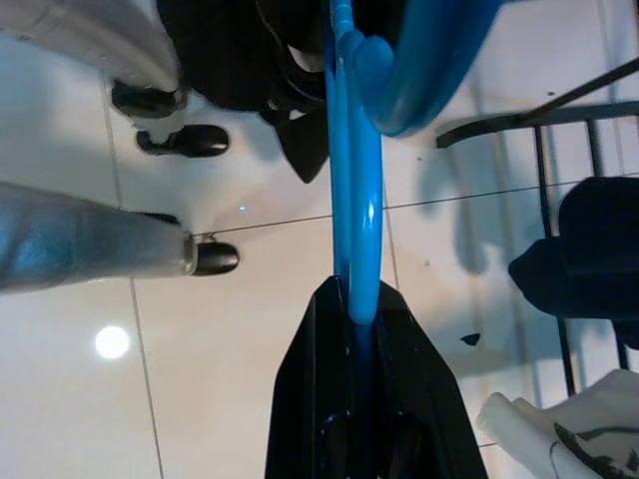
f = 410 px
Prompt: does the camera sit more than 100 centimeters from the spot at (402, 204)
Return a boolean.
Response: False

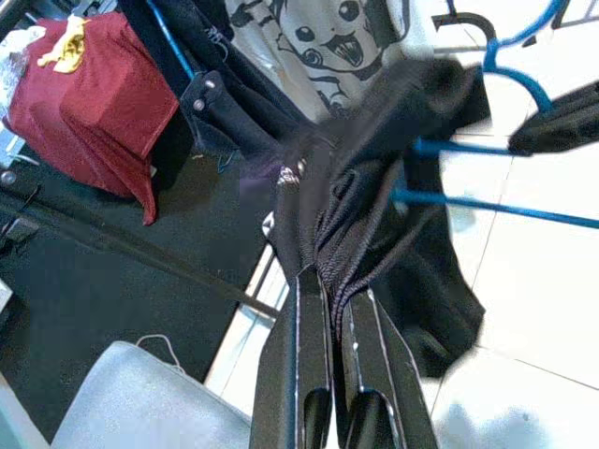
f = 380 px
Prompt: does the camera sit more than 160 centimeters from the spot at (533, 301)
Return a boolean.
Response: False

